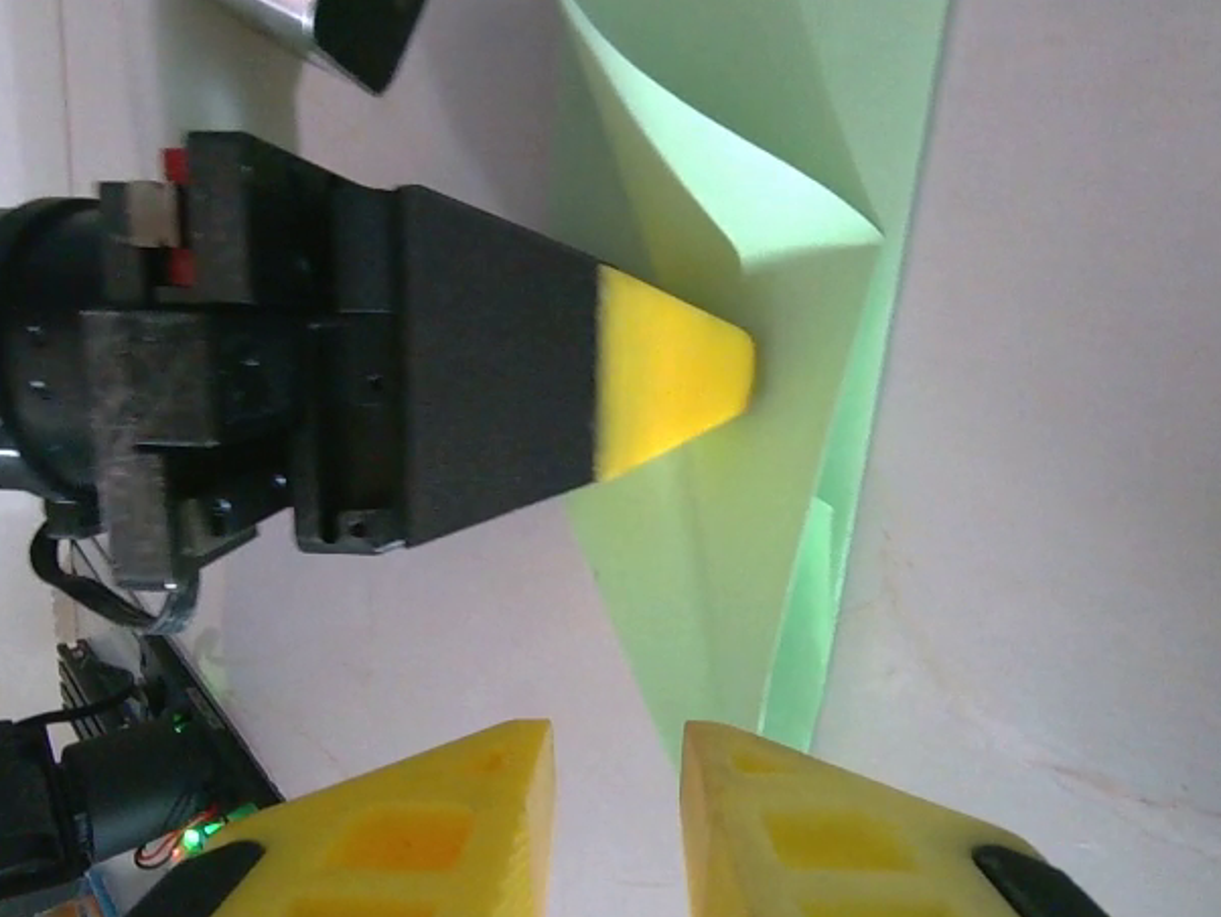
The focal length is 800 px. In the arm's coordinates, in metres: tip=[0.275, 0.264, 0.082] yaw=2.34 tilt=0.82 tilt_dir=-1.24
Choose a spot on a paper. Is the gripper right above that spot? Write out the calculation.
Paper: pixel (739, 149)
Going straight down, the gripper lands at: (892, 616)
Error right in the picture ≈ -0.035 m
Error up in the picture ≈ 0.087 m
Picture right, in the arm's axes = (cos(yaw), sin(yaw)) = (cos(2.34), sin(2.34)) = (-0.696, 0.718)
Picture up, in the arm's axes = (-sin(yaw), cos(yaw)) = (-0.718, -0.696)
Move = error right * picture right + error up * picture up = -0.035 * (-0.696, 0.718) + 0.087 * (-0.718, -0.696) = (-0.038, -0.086) m
Target = tip + move = (0.275, 0.264) + (-0.038, -0.086) = (0.237, 0.178) m
Length of the move = sqrt((-0.038)^2 + (-0.086)^2) = 0.094 m
Lined up (within 0.02 m)? 0.094 >= 0.02, so no
